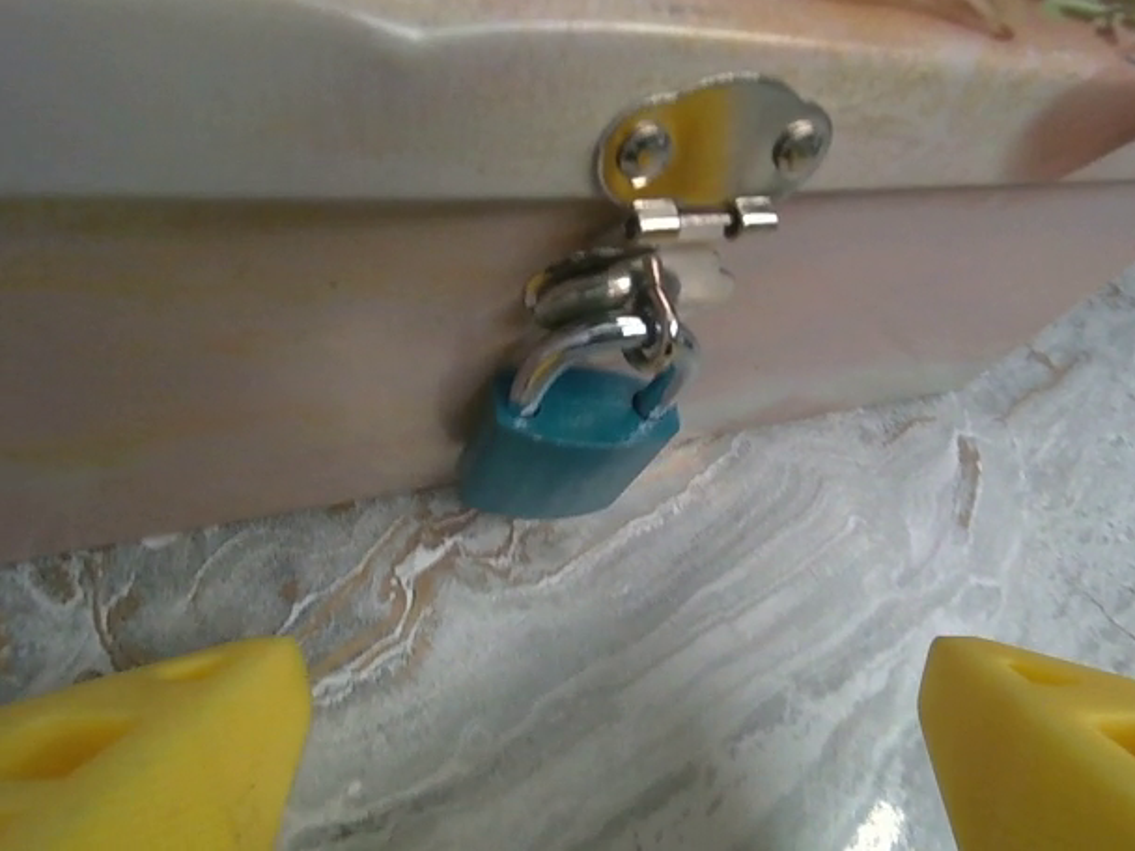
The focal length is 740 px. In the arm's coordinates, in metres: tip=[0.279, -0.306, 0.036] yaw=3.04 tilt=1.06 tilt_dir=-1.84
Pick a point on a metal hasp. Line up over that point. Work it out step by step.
Metal hasp: pixel (715, 142)
Where the gripper would land: (573, 710)
Offset right in the image ≈ -0.008 m, after correcting for the viewing angle (in raw pixels, the point is right of the landing spot)
Offset up in the image ≈ 0.031 m
Image right, in the arm's axes = (cos(yaw), sin(yaw)) = (cos(3.04), sin(3.04)) = (-0.995, 0.101)
Image up, in the arm's axes = (-sin(yaw), cos(yaw)) = (-0.101, -0.995)
Move = offset right × image right + offset up × image up = -0.008 × (-0.995, 0.101) + 0.031 × (-0.101, -0.995) = (0.005, -0.032) m
New position = tip + move = (0.279, -0.306) + (0.005, -0.032) = (0.284, -0.338) m
Length of the move = √(0.005² + (-0.032)²) = 0.032 m
Lined up already (within 0.02 m)? 0.032 ≥ 0.02, so no
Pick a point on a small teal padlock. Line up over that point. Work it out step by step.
Small teal padlock: pixel (566, 458)
Where the gripper would land: (573, 710)
Offset right in the image ≈ -0.010 m
Offset up in the image ≈ 0.025 m
Image right, in the arm's axes = (cos(yaw), sin(yaw)) = (cos(3.04), sin(3.04)) = (-0.995, 0.101)
Image up, in the arm's axes = (-sin(yaw), cos(yaw)) = (-0.101, -0.995)
Move = offset right × image right + offset up × image up = -0.010 × (-0.995, 0.101) + 0.025 × (-0.101, -0.995) = (0.007, -0.026) m
New position = tip + move = (0.279, -0.306) + (0.007, -0.026) = (0.286, -0.332) m
Length of the move = √(0.007² + (-0.026)²) = 0.027 m
Lined up already (within 0.02 m)? 0.027 ≥ 0.02, so no
